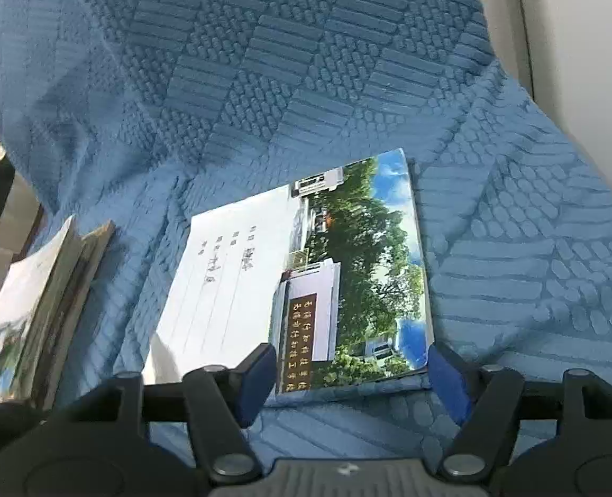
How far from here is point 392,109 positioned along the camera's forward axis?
292mm

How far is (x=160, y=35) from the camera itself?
1.053ft

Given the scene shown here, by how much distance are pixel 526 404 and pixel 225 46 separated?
370mm

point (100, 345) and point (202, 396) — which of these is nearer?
point (202, 396)

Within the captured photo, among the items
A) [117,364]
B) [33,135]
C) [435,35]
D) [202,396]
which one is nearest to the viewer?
[202,396]

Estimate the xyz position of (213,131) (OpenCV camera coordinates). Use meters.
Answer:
(-0.096, -0.119, 0.385)

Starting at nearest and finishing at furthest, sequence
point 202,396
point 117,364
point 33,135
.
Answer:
point 202,396, point 117,364, point 33,135

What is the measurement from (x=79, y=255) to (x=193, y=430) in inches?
14.47

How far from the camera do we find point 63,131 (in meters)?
0.455

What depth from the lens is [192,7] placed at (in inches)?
12.16

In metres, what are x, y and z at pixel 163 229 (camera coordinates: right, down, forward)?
(-0.124, -0.017, 0.326)

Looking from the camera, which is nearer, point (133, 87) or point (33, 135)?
point (133, 87)

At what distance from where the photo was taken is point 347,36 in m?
0.324

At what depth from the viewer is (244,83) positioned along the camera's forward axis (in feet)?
1.180

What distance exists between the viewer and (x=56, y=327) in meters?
0.309

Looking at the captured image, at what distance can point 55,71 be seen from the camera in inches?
15.20

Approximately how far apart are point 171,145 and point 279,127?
0.123 metres

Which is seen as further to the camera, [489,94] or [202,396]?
[489,94]

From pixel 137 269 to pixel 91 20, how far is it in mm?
254

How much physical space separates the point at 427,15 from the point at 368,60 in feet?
0.231

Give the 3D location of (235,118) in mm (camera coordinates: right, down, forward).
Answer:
(-73, -131, 379)

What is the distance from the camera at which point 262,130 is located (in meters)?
0.365

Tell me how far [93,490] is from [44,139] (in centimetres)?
58.2
